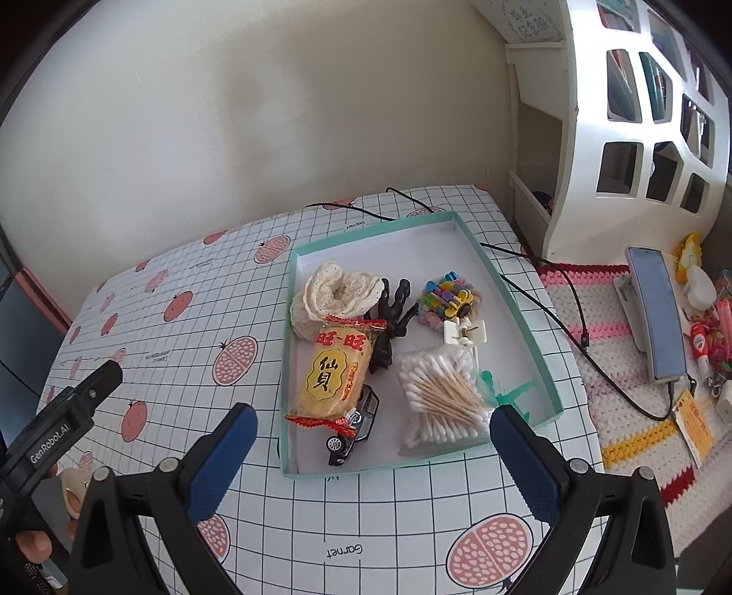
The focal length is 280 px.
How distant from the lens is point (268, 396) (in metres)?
0.27

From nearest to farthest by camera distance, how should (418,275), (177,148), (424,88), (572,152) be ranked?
(572,152) → (418,275) → (424,88) → (177,148)

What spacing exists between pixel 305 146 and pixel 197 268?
1.054ft

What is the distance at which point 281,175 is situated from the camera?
514mm

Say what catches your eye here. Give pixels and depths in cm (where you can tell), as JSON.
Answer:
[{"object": "yellow rice-cracker packet", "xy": [332, 373], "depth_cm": 20.0}, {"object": "black toy car", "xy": [363, 424]}, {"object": "pomegranate-print tablecloth", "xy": [183, 366], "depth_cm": 31.8}, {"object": "cream lace roll", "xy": [336, 293]}, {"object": "teal box", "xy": [522, 321], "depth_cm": 23.2}]

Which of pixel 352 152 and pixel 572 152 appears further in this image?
pixel 352 152

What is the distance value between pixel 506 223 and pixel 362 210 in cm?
23.8

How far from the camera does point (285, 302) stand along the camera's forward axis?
35.1cm

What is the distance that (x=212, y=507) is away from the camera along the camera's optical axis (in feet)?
0.20

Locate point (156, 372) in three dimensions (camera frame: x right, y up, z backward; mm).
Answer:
(-315, -73, -323)

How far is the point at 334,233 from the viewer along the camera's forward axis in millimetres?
427

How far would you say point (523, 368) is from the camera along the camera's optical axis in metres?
0.23

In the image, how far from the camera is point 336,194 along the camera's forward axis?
55.2 centimetres

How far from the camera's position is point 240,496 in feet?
0.68

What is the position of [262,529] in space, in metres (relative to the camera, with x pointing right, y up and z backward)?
(-0.094, -0.181, -0.185)

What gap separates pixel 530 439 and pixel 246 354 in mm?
308

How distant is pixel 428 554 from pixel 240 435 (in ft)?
0.57

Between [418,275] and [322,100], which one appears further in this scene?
[322,100]
